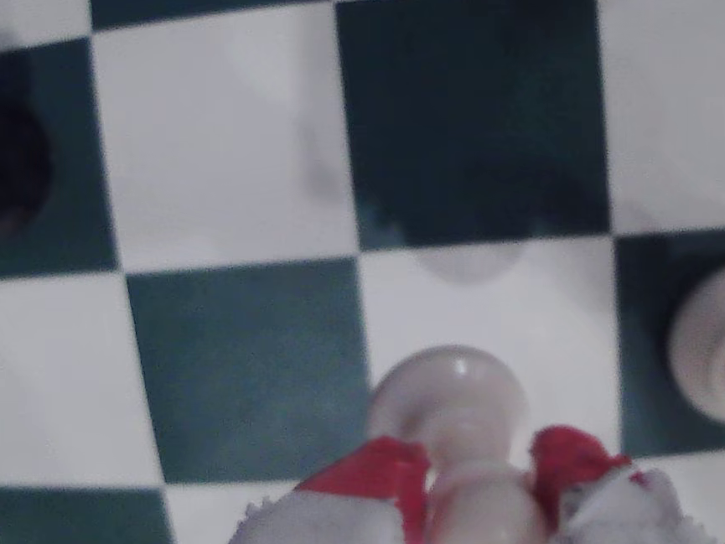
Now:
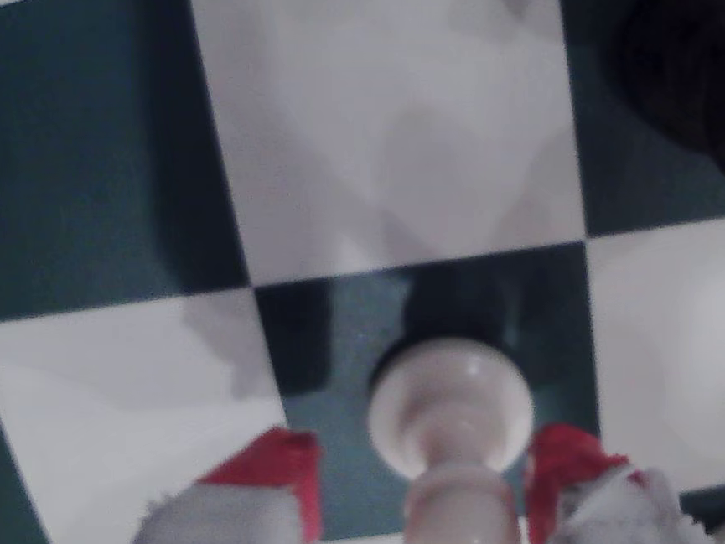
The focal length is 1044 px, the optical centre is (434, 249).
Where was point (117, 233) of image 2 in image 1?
out of view
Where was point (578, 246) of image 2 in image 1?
out of view
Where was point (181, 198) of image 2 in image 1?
out of view
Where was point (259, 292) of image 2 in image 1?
[335, 4]
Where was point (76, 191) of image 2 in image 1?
out of view
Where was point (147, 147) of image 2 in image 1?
out of view
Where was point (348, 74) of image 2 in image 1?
out of view
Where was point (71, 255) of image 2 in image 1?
out of view
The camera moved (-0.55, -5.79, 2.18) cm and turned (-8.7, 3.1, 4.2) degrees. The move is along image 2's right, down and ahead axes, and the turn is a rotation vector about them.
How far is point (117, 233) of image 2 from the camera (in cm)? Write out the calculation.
Same point in image 1: out of view, so can't triangulate
Depth ~ 10.7 cm
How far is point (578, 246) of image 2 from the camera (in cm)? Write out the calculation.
Same point in image 1: out of view, so can't triangulate
Depth ~ 10.9 cm
